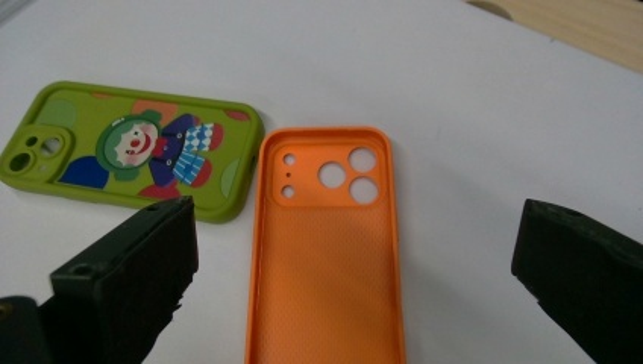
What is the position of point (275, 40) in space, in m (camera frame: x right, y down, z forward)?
(-0.033, -0.101, 0.235)

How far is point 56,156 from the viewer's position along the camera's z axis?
0.196 m

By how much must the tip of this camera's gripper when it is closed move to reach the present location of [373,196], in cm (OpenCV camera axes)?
(2.1, 0.2, 7.5)

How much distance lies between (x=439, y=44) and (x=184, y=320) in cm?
22.9

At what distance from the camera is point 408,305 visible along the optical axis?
0.539ft

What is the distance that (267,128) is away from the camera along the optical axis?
0.208 meters

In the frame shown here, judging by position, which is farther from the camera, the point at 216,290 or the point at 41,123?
the point at 41,123

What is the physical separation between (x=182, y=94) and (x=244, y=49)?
0.178 feet

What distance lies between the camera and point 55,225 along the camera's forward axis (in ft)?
0.634

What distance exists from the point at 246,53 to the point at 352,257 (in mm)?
158

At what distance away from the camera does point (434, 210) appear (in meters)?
0.181

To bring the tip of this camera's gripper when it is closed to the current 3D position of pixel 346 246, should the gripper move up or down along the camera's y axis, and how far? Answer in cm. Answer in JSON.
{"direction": "down", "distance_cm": 2.8}

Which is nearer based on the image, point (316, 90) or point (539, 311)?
point (539, 311)

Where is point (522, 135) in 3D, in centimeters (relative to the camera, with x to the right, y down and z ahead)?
(11.9, -2.7, 19.3)

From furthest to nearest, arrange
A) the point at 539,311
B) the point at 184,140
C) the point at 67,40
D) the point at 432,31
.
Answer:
the point at 67,40 → the point at 432,31 → the point at 184,140 → the point at 539,311

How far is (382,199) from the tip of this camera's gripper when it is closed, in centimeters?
7.8

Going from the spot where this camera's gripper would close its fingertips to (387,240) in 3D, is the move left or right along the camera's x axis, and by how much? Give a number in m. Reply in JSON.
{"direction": "right", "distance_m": 0.027}

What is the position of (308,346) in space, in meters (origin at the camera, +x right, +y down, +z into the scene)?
(-0.006, 0.081, 0.161)

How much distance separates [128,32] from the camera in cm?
24.8

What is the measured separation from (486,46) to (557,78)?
0.157 ft

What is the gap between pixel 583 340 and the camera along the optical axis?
0.071 meters

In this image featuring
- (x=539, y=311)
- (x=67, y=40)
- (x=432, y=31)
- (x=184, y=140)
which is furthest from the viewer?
(x=67, y=40)

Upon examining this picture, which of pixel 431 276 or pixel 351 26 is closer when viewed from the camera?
pixel 431 276

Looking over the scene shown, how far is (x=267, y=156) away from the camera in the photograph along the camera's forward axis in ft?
0.643

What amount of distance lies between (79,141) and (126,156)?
0.035 metres

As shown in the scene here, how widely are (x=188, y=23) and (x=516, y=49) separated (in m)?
0.233

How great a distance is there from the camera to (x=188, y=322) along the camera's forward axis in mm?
168
